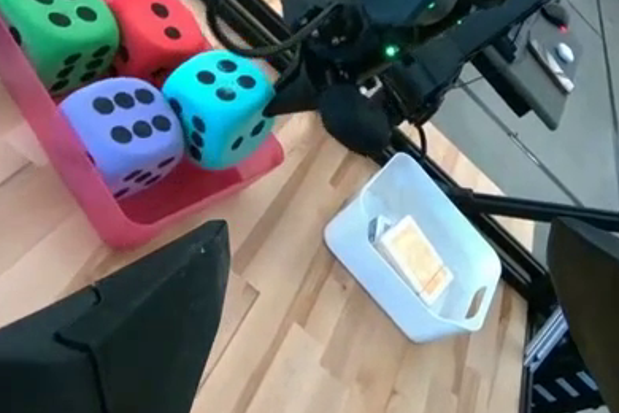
**Question:** Drawing a vertical divider line midway between the teal die at (219, 89) and the green die at (53, 10), which side of it is the green die at (53, 10) on, left or right?
**Answer:** left

**Question:** A person facing toward the camera: which side of the green die at (53, 10) is the red die at (159, 30) on for them, right or left?
**Answer:** left

**Question:** Would the left arm have the shorter reach to the pink tray at (127, 221), if arms stood at the photo's left and right edges?
**Answer:** yes

**Question:** With y measured downward from the top of the image, whose center has the lower y number, the green die at (53, 10) or the teal die at (219, 89)?
**Answer:** the green die

